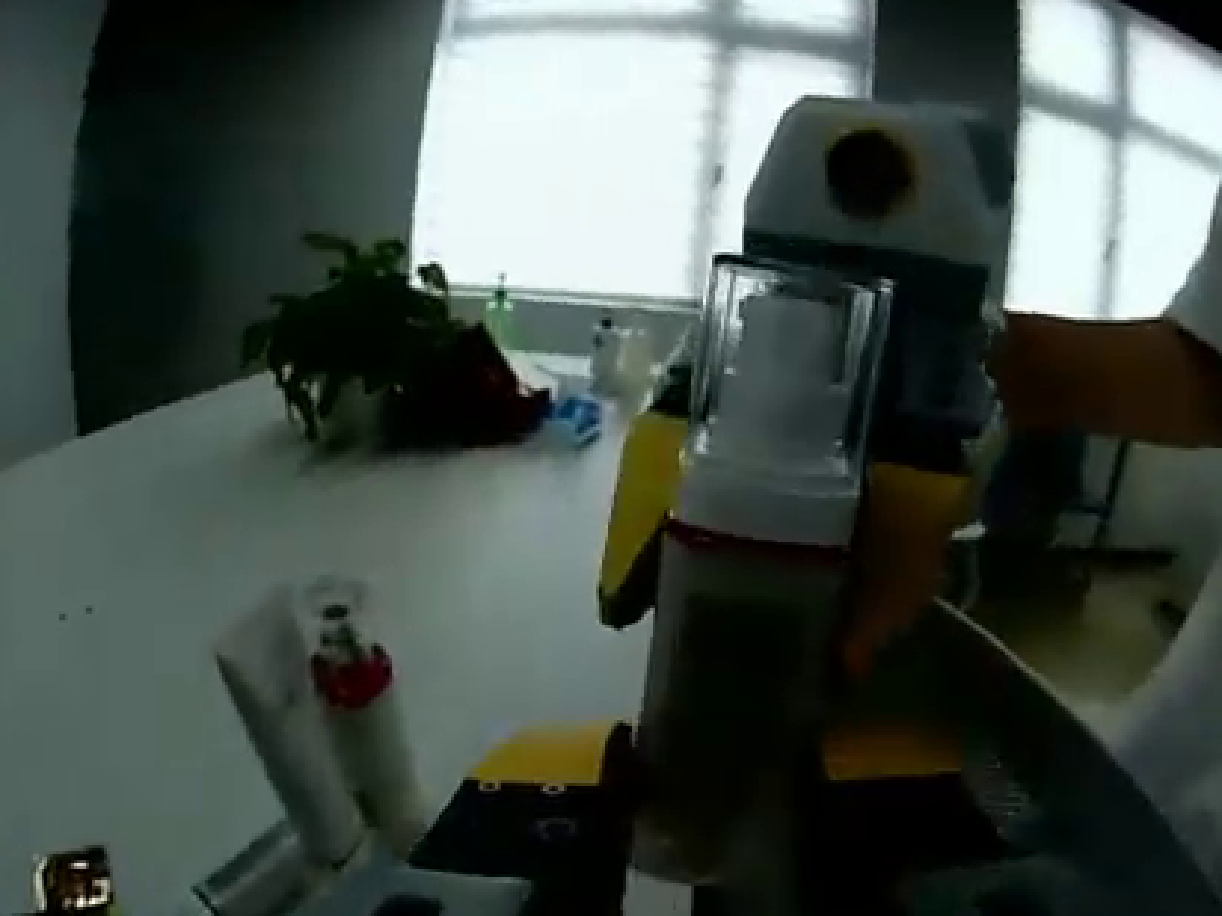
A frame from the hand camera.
The width across the small bottle at (757, 532) works out to 2.7cm.
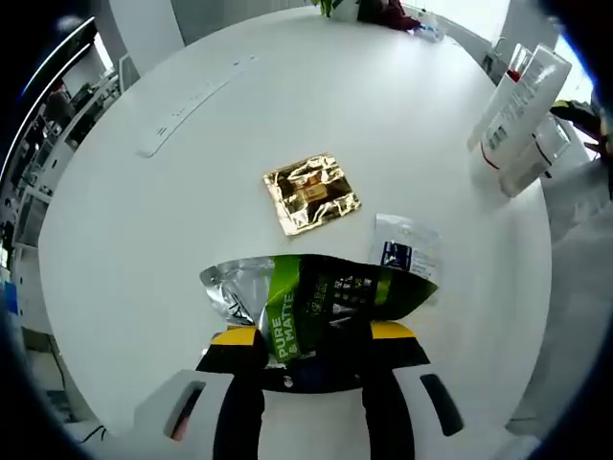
The width across the gold foil packet at (311, 194) works out to 6.2cm.
